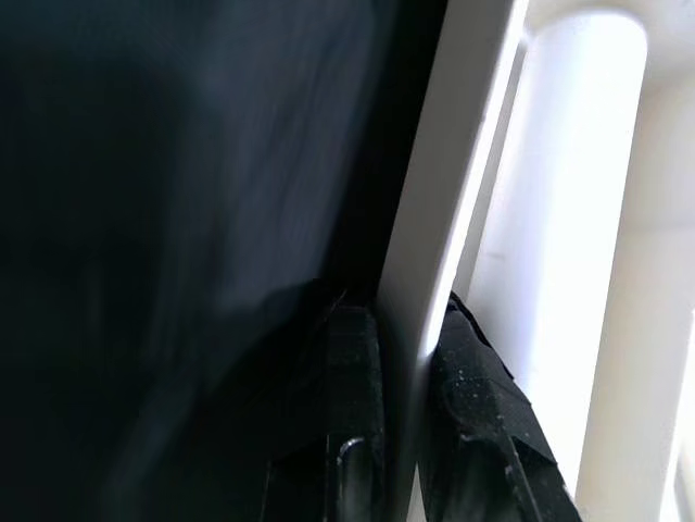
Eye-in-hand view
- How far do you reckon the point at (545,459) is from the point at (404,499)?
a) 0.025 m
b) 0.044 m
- a
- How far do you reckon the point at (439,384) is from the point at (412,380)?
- 0.006 m
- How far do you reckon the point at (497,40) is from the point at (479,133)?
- 0.019 m
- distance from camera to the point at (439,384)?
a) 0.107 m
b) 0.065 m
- b
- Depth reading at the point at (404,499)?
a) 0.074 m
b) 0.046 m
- a
